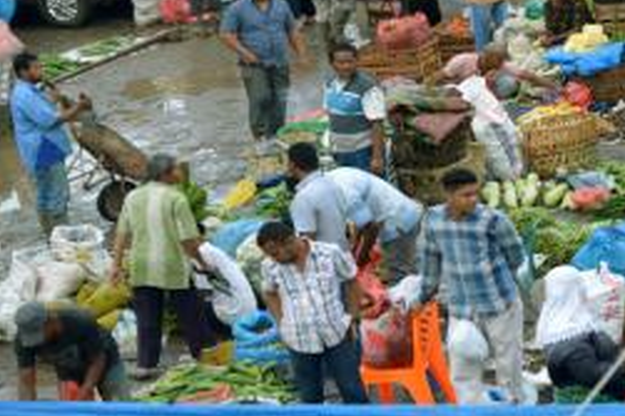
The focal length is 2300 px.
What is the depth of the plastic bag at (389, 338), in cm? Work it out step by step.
Opposite edges: (388, 310), (388, 367)
Physical size ≈ 30.0 cm
Size in pixels = 367 − 310 = 57 px
Distance = focal length × physical size ÷ size in pixels = 2300 × 30.0 ÷ 57 = 1210.5 cm
